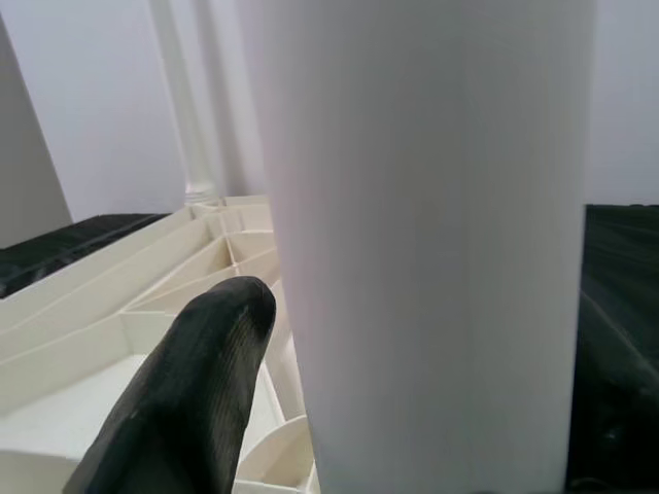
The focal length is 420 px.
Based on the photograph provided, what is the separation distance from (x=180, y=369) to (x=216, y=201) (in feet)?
1.81

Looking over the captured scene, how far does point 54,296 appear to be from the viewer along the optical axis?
1.156ft

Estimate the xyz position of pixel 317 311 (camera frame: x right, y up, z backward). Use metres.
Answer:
(-0.002, -0.011, -0.064)

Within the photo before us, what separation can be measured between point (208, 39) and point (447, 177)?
61.8 centimetres

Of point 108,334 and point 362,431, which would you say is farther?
point 108,334

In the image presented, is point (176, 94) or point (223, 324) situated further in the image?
point (176, 94)

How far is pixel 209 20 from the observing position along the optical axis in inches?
22.28

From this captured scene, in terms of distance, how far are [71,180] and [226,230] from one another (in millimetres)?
448

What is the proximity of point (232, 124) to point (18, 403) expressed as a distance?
46.0 centimetres

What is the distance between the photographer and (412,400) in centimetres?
6.0

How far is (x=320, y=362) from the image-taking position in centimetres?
6.7

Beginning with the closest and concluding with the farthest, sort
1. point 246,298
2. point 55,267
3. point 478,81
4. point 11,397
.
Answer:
point 478,81, point 246,298, point 11,397, point 55,267

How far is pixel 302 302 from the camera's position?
66 millimetres

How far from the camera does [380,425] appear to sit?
0.205 feet

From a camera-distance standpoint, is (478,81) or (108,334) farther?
(108,334)

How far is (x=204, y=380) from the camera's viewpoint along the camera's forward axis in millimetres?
61

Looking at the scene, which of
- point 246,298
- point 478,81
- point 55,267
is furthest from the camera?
point 55,267

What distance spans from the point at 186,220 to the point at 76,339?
29.4 centimetres

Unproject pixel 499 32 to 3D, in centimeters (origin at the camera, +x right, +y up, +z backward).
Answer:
(2.1, 2.6, -5.2)

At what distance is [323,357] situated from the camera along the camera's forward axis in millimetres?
66

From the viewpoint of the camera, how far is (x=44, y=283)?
357 mm

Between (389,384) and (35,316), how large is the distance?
1.164ft

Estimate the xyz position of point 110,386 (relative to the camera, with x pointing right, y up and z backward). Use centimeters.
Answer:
(-13.8, -9.2, -26.0)
